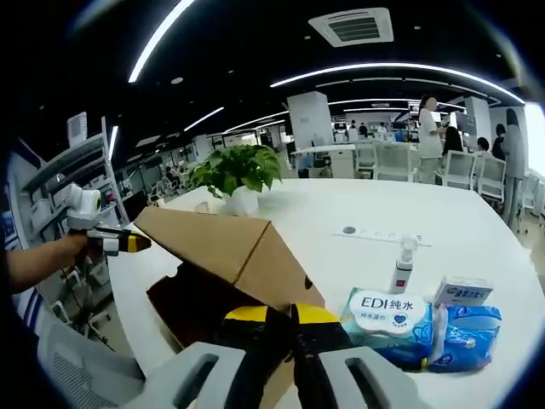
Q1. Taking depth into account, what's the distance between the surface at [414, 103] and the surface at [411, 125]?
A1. A straight line from the surface at [414, 103] to the surface at [411, 125] would be 247 cm long.

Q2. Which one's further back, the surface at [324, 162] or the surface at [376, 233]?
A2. Between the surface at [376, 233] and the surface at [324, 162], the one that lies farther from the camera is the surface at [324, 162].

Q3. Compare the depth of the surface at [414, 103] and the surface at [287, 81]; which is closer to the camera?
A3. In the depth comparison of the surface at [414, 103] and the surface at [287, 81], the closer one is the surface at [414, 103].

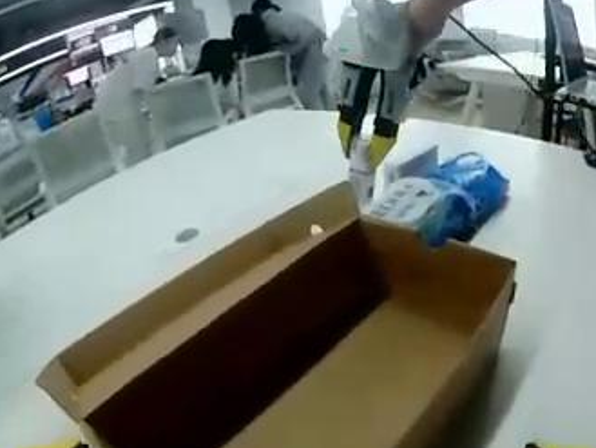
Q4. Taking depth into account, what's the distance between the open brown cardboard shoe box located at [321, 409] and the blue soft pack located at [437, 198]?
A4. A straight line from the open brown cardboard shoe box located at [321, 409] to the blue soft pack located at [437, 198] would be 26 cm long.

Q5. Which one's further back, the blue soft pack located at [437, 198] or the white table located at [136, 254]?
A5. Between the white table located at [136, 254] and the blue soft pack located at [437, 198], the one that lies farther from the camera is the white table.

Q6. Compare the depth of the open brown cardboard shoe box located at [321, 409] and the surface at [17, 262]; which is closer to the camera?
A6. In the depth comparison of the open brown cardboard shoe box located at [321, 409] and the surface at [17, 262], the closer one is the open brown cardboard shoe box located at [321, 409].

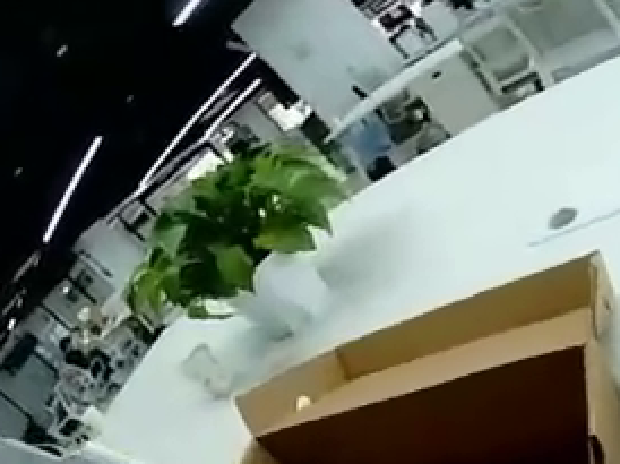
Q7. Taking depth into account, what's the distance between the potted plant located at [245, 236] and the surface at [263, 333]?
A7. A straight line from the potted plant located at [245, 236] to the surface at [263, 333] would be 26 cm long.

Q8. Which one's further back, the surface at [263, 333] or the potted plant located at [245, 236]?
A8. Between the potted plant located at [245, 236] and the surface at [263, 333], the one that lies farther from the camera is the surface at [263, 333].

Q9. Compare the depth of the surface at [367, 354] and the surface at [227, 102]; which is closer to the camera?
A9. In the depth comparison of the surface at [367, 354] and the surface at [227, 102], the closer one is the surface at [367, 354].

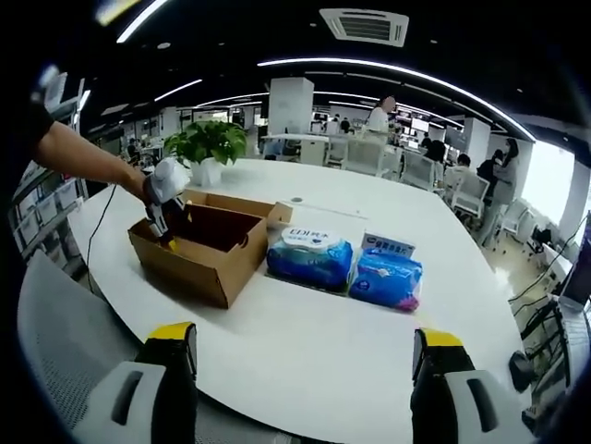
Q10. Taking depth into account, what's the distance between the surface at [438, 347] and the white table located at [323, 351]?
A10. A straight line from the surface at [438, 347] to the white table located at [323, 351] would be 20 cm long.

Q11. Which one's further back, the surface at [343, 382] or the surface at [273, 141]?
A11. Between the surface at [273, 141] and the surface at [343, 382], the one that lies farther from the camera is the surface at [273, 141].

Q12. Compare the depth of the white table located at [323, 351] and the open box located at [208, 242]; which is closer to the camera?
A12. In the depth comparison of the white table located at [323, 351] and the open box located at [208, 242], the closer one is the white table.

